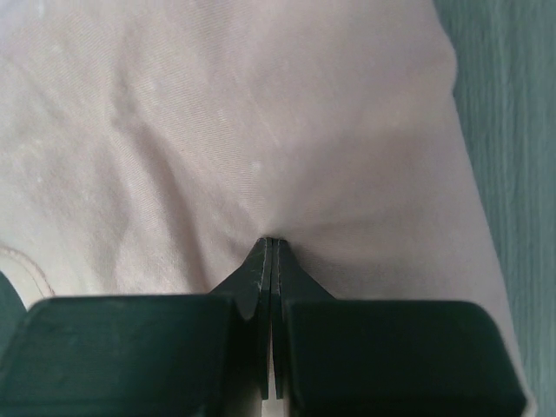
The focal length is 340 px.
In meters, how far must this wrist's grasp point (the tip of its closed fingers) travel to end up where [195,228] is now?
0.035

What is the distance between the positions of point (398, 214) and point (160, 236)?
0.336 feet

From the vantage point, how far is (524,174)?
0.126m

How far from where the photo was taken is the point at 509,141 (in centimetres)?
12.4

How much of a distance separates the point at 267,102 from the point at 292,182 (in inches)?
1.30

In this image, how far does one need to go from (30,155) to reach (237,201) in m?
0.102

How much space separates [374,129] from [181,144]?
79 mm

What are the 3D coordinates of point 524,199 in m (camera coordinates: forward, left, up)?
(0.128, -0.093, 0.003)

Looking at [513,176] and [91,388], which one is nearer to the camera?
[91,388]

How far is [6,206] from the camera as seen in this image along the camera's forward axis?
164mm

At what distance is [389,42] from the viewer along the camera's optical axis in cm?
12.3

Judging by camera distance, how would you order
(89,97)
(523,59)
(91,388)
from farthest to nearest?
(89,97) → (523,59) → (91,388)

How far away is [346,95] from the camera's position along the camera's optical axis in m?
0.129

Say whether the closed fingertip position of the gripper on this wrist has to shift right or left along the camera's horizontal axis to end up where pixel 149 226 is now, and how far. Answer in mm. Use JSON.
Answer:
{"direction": "left", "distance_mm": 55}

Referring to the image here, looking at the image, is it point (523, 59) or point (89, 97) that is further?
point (89, 97)

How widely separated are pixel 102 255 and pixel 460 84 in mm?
171

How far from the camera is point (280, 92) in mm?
132

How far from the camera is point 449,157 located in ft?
0.425

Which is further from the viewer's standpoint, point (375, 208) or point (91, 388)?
point (375, 208)

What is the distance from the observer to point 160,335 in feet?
0.108

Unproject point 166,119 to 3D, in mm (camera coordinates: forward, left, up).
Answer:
(141, 47, 37)

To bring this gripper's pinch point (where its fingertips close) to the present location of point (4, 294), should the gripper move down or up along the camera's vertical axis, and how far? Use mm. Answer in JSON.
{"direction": "down", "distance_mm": 31}

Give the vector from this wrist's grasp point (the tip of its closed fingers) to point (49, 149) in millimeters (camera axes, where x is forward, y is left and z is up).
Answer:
(5, 103, 45)

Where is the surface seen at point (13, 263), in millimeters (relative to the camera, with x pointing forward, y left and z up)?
(179, 141, -29)

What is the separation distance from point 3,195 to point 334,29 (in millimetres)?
168

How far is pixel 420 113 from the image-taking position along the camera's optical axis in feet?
0.420

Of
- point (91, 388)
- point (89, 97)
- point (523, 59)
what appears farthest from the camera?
point (89, 97)
